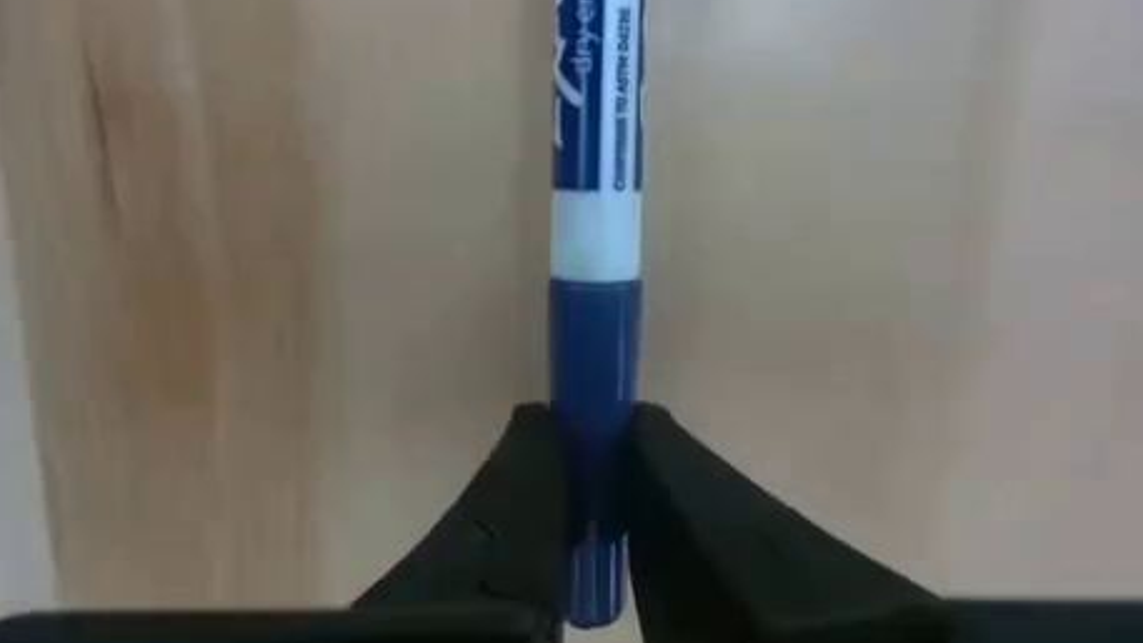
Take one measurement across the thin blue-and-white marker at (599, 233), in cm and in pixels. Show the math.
Physical size ~ 1.1 cm
Edge pixels: (550, 233), (640, 234)
Size in pixels = sqrt((640 - 550)**2 + (234 - 233)**2) = 90 px
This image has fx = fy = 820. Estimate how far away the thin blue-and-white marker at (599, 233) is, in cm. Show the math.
Depth = focal length * physical size / size in pixels = 820 * 1.1 / 90 = 10.0 cm
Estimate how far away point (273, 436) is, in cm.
11.5
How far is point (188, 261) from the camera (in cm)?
10.8
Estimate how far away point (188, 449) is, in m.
0.11
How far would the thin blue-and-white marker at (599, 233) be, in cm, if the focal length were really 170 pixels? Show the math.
Depth = focal length * physical size / size in pixels = 170 * 1.1 / 90 = 2.1 cm
